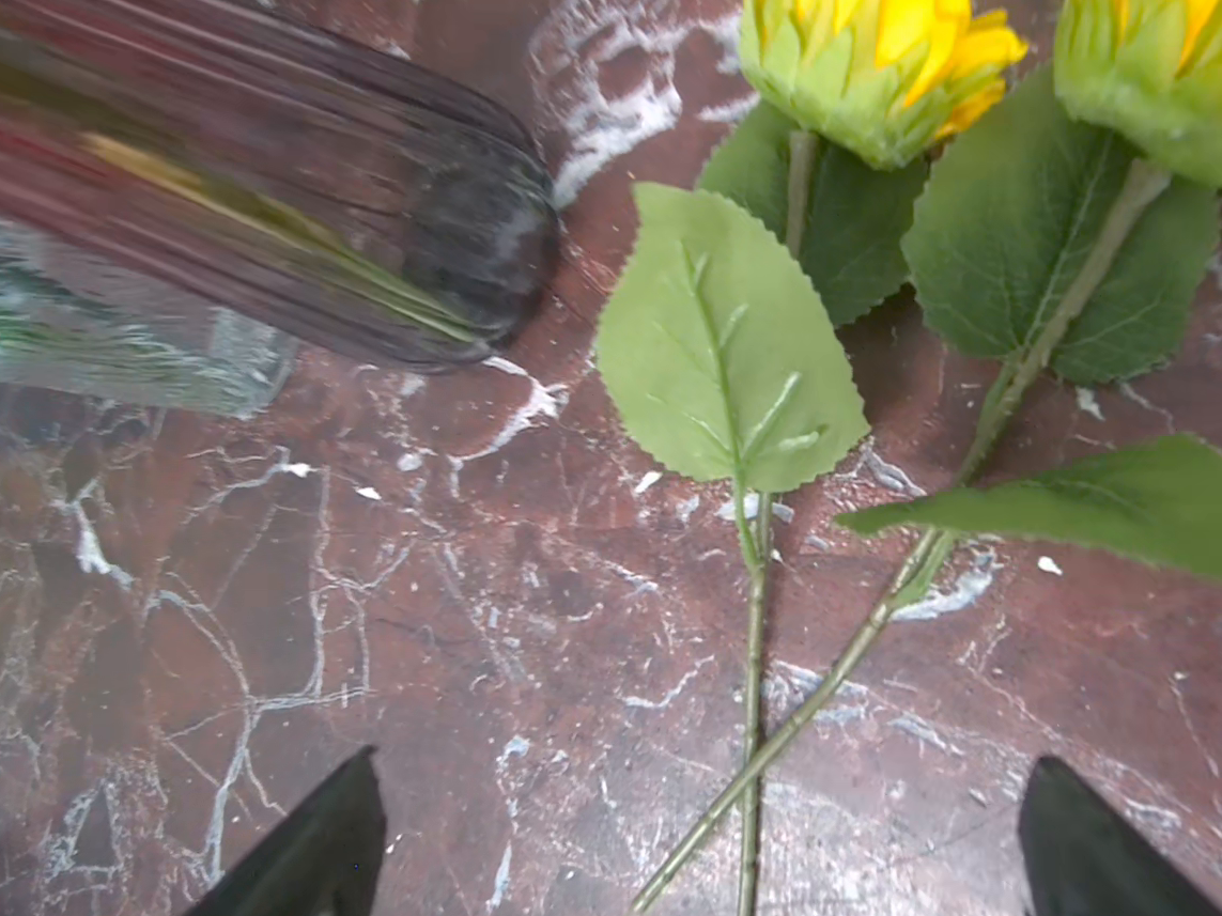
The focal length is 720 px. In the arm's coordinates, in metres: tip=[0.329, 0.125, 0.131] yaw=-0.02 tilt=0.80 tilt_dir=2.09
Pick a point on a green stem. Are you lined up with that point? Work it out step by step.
Green stem: pixel (1144, 186)
Where the gripper would land, going straight down: (902, 664)
Offset right in the image ≈ 0.066 m
Offset up in the image ≈ 0.105 m
Image right, in the arm's axes = (cos(yaw), sin(yaw)) = (cos(-0.02), sin(-0.02)) = (1.000, -0.020)
Image up, in the arm's axes = (-sin(yaw), cos(yaw)) = (0.020, 1.000)
Move = offset right × image right + offset up × image up = 0.066 × (1.000, -0.020) + 0.105 × (0.020, 1.000) = (0.068, 0.104) m
New position = tip + move = (0.329, 0.125) + (0.068, 0.104) = (0.397, 0.229) m
Length of the move = √(0.068² + 0.104²) = 0.124 m
Lined up (within 0.02 m)? 0.124 ≥ 0.02, so no
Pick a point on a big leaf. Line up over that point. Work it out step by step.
Big leaf: pixel (859, 203)
Where the gripper would land, going straight down: (902, 664)
Offset right in the image ≈ -0.002 m
Offset up in the image ≈ 0.120 m
Image right, in the arm's axes = (cos(yaw), sin(yaw)) = (cos(-0.02), sin(-0.02)) = (1.000, -0.020)
Image up, in the arm's axes = (-sin(yaw), cos(yaw)) = (0.020, 1.000)
Move = offset right × image right + offset up × image up = -0.002 × (1.000, -0.020) + 0.120 × (0.020, 1.000) = (0.000, 0.120) m
New position = tip + move = (0.329, 0.125) + (0.000, 0.120) = (0.329, 0.245) m
Length of the move = √(0.000² + 0.120²) = 0.120 m
Already lined up (within 0.02 m)? 0.120 ≥ 0.02, so no
